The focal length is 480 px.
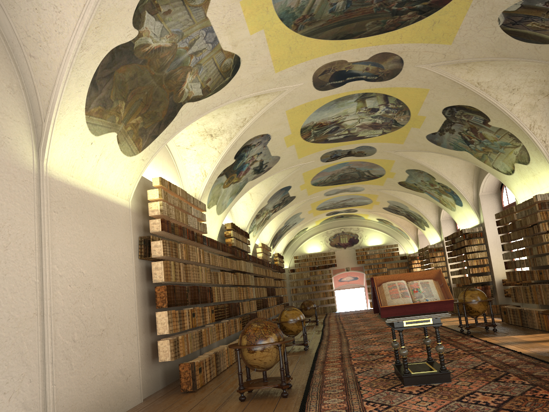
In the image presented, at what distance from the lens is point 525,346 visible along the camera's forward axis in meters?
11.3

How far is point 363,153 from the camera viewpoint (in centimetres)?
2063

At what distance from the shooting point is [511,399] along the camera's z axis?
6.70 m

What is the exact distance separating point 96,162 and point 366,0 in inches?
245

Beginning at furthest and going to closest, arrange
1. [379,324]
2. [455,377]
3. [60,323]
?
[379,324]
[455,377]
[60,323]

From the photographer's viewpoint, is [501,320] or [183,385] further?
[501,320]

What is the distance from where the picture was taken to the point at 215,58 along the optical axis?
9.82 m

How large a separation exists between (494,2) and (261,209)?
593 inches

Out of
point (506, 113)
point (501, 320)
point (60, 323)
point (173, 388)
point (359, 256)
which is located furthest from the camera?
point (359, 256)

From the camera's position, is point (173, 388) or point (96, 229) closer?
point (96, 229)

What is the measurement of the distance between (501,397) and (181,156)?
10.6 meters

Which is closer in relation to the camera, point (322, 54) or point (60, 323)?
point (60, 323)

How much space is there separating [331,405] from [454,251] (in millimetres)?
17454

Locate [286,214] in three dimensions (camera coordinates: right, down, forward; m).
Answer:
(0.71, -0.04, 29.32)

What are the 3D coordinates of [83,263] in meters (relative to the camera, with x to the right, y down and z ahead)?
(-3.24, 0.82, 8.09)

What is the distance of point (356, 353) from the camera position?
13.1 meters

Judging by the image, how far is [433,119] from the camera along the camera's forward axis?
15910 mm

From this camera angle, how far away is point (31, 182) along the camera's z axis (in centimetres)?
706

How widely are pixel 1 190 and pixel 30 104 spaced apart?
1631 millimetres

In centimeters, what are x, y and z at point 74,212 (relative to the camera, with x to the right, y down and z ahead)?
(-337, -6, 801)

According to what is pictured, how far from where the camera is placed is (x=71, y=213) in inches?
311

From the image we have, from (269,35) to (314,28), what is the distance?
41.4 inches

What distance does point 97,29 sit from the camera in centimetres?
705
